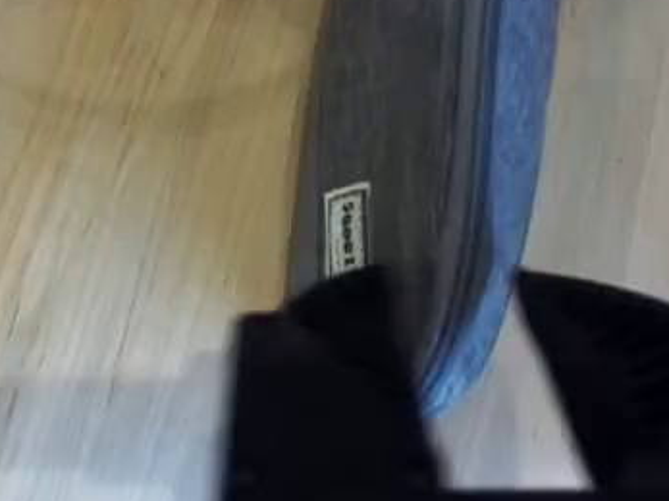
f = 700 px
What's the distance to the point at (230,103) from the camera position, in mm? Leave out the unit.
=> 288
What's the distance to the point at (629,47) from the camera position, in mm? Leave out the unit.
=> 330
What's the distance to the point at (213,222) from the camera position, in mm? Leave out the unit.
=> 275
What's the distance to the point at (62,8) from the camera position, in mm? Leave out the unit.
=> 284
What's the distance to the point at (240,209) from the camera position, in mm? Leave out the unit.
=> 278
